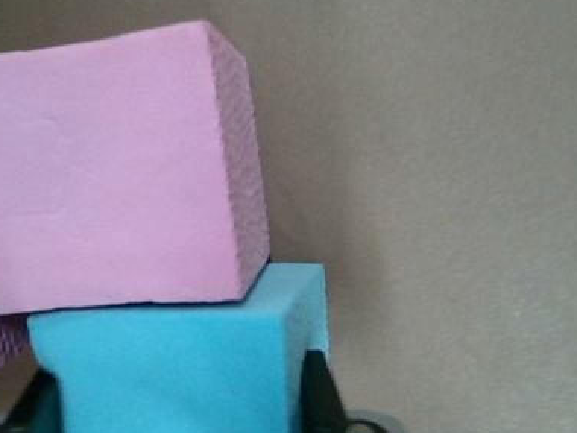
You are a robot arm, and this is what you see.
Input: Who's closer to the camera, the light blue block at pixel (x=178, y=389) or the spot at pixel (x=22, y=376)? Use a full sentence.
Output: In the comparison between the light blue block at pixel (x=178, y=389) and the spot at pixel (x=22, y=376), the closer to the camera is the light blue block at pixel (x=178, y=389).
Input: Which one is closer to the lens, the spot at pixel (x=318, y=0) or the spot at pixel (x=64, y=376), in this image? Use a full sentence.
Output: Of the spot at pixel (x=318, y=0) and the spot at pixel (x=64, y=376), the one in front from the camera's view is the spot at pixel (x=64, y=376).
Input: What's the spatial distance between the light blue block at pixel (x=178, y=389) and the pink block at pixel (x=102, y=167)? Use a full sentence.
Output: distance from the light blue block at pixel (x=178, y=389) to the pink block at pixel (x=102, y=167) is roughly 4.9 centimetres
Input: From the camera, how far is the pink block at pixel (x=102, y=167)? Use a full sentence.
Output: As far as I can tell, the pink block at pixel (x=102, y=167) is 12.1 centimetres from the camera.
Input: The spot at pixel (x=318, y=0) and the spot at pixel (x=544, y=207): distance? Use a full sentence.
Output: In the real scene, the spot at pixel (x=318, y=0) and the spot at pixel (x=544, y=207) are separated by 8.9 centimetres, point to point.
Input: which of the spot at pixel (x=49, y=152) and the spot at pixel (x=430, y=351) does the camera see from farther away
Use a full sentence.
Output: In terms of distance to the camera, between the spot at pixel (x=49, y=152) and the spot at pixel (x=430, y=351) the larger belongs to the spot at pixel (x=430, y=351).
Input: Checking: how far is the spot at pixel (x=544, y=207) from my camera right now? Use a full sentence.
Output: As far as I can tell, the spot at pixel (x=544, y=207) is 17.5 centimetres from the camera.
